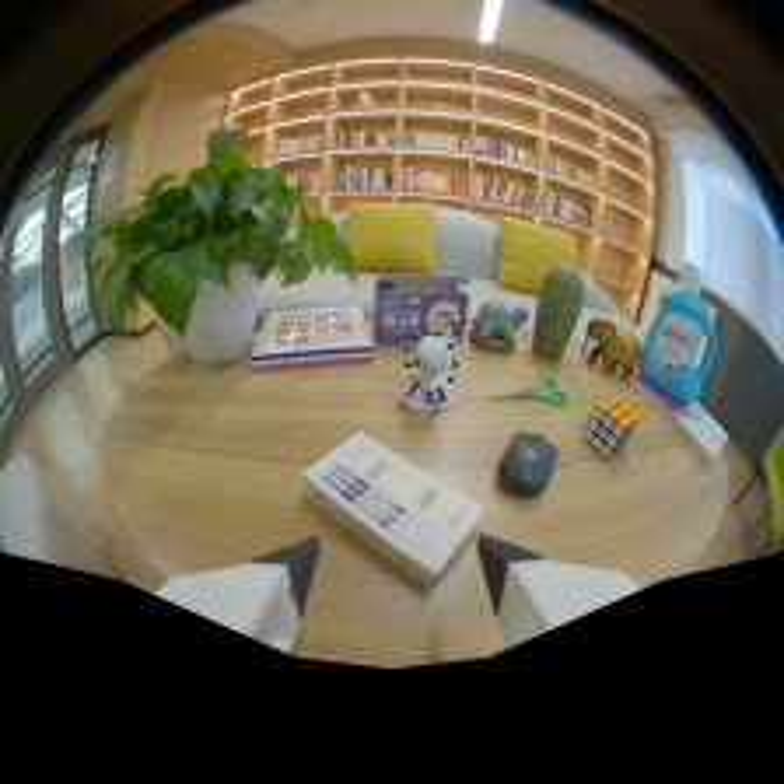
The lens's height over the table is 23 centimeters.
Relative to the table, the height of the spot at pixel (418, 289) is 10 centimeters.
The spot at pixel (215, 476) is 0 centimeters above the table.
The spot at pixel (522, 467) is 3 centimeters above the table.
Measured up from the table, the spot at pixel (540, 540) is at 0 centimeters.
